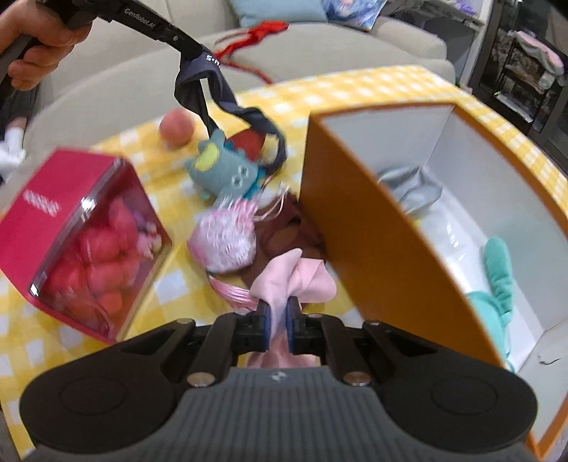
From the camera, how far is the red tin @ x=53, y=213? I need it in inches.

about 4.8 in

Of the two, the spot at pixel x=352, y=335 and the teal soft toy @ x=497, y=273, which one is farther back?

the teal soft toy @ x=497, y=273

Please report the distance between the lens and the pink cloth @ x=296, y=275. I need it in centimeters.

about 15.1 cm

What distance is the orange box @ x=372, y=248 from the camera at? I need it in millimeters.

about 163 mm

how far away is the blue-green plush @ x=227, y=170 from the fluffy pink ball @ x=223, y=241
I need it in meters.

about 0.083 m

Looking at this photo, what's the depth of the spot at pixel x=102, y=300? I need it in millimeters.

about 166 mm

